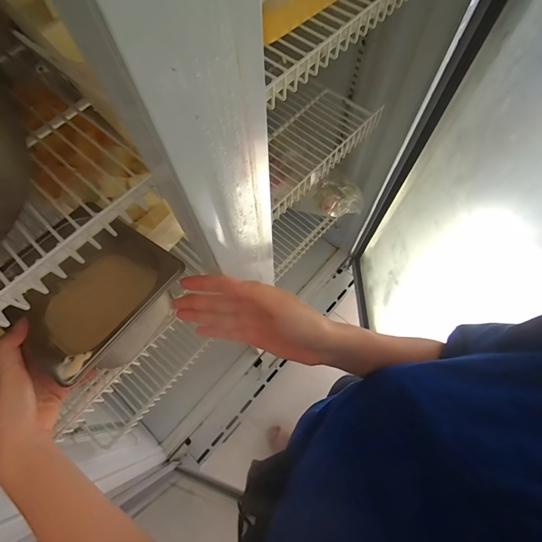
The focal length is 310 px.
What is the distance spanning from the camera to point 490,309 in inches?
22.98

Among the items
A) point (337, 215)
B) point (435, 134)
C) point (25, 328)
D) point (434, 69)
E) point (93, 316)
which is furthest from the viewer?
point (337, 215)

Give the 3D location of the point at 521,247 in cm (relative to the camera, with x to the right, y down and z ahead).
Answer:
(38.5, -3.6, 48.1)

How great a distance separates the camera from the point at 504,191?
429 millimetres

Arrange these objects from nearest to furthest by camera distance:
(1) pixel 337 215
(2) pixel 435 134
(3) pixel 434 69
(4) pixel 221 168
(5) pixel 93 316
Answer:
(4) pixel 221 168, (5) pixel 93 316, (3) pixel 434 69, (2) pixel 435 134, (1) pixel 337 215

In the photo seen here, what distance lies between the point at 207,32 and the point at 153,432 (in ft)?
3.057

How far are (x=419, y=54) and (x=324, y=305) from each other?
27.35 inches

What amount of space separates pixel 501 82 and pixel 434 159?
170 millimetres

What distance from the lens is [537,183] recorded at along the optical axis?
1.263 feet

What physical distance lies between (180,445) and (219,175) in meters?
0.872

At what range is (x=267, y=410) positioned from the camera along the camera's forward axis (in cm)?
121.3

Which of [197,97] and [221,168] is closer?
[197,97]

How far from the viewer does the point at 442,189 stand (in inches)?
20.61

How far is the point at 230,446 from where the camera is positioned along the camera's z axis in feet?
3.771

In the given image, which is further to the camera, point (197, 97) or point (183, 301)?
point (183, 301)

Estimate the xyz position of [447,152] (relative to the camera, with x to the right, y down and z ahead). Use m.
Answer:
(0.286, -0.192, 0.506)

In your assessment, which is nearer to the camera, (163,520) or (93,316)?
(93,316)

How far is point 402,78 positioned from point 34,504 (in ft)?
2.334

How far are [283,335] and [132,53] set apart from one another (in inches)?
8.97

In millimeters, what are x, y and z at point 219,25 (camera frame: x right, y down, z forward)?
(-24, -113, 144)

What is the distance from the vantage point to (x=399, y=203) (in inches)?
27.52

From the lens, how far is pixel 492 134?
0.393 m

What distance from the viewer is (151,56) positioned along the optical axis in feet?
0.442
